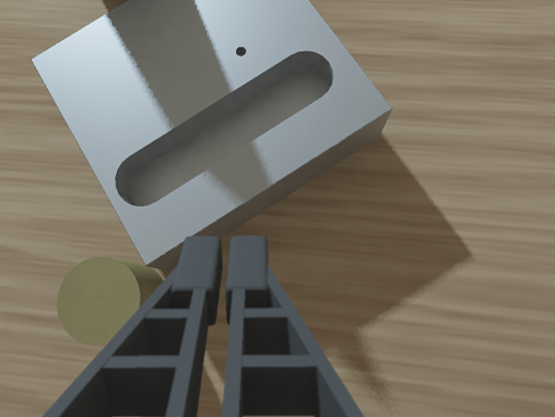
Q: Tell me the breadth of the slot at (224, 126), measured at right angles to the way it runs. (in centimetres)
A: 3
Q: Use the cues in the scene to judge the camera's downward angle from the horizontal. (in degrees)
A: 79
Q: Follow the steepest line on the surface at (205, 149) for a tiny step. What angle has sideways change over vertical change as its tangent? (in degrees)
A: 90
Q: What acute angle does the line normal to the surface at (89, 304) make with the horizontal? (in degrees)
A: 90
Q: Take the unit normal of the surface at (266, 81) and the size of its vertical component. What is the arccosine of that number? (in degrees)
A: 90
